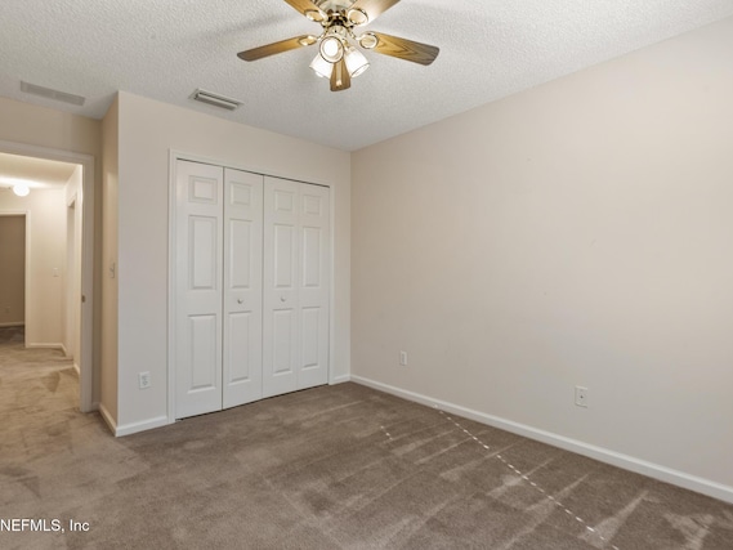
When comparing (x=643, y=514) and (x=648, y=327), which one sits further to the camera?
(x=648, y=327)

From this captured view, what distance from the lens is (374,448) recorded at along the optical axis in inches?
101

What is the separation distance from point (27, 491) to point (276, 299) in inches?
83.4

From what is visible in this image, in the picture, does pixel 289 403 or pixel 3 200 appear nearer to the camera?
pixel 289 403

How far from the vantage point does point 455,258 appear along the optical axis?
3.26m

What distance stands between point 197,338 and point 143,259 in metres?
0.75

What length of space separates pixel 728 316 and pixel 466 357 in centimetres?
162

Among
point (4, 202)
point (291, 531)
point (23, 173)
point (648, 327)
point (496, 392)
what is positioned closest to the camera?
point (291, 531)

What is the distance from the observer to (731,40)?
204 centimetres

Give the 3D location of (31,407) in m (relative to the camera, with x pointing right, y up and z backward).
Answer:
(-2.88, -1.14, -3.28)

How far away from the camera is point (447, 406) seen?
130 inches

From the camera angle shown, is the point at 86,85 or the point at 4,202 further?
the point at 4,202

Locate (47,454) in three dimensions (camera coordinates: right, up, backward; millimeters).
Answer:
(-2040, -1142, -2442)

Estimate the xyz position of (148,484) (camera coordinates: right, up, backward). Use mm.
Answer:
(-1193, -1149, -2103)

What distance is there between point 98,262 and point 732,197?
434 cm

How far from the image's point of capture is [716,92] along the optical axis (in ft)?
6.82

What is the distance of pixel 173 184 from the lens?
9.84ft

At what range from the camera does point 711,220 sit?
2.09 metres

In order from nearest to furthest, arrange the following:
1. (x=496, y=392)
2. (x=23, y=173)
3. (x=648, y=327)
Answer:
(x=648, y=327) → (x=496, y=392) → (x=23, y=173)

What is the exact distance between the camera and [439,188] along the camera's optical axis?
338cm

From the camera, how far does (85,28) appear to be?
207 centimetres

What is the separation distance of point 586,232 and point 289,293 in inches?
101

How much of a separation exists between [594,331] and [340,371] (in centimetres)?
252
